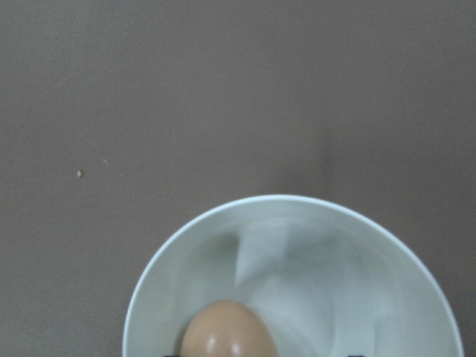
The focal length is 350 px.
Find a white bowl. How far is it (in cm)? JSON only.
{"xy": [312, 268], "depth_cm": 16.5}
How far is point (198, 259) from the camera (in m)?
0.162
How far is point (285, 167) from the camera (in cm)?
17.3
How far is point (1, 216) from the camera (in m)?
0.197
